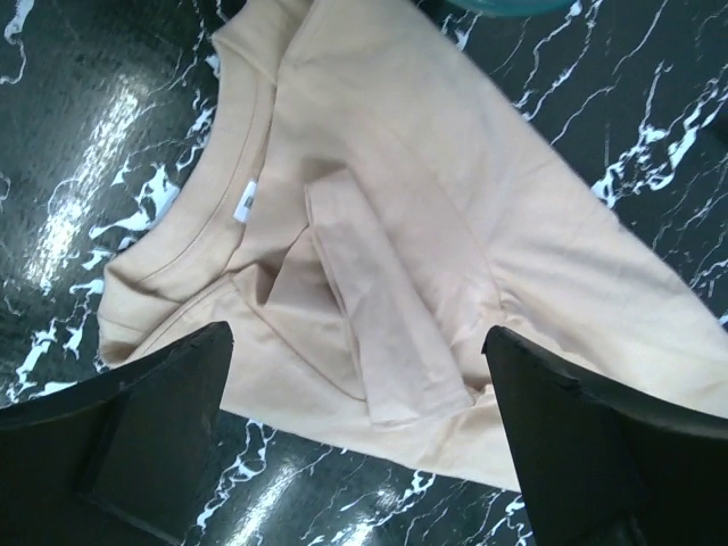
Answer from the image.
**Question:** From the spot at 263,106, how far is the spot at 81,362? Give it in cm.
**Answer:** 19.6

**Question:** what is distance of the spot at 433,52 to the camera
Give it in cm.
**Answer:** 25.6

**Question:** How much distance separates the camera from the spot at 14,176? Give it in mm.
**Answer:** 229

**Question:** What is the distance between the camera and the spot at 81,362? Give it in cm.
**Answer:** 27.8

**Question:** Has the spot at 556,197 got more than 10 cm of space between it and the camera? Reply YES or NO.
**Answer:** YES.

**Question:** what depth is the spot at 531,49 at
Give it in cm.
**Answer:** 27.2

